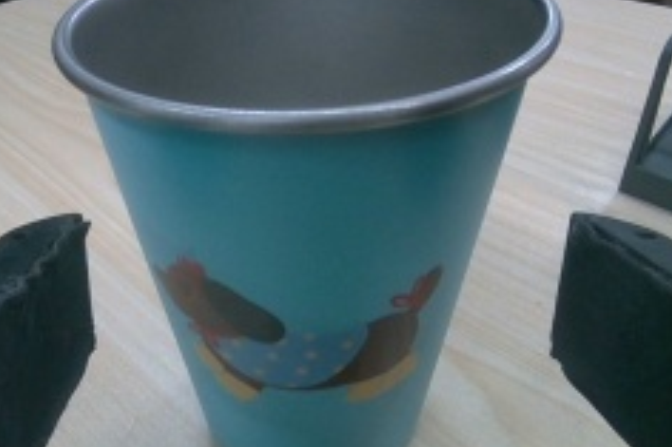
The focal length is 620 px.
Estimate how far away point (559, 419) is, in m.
0.168
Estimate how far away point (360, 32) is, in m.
0.145
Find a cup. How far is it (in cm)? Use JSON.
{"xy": [306, 249], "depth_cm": 9.7}
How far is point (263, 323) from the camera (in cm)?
11.0
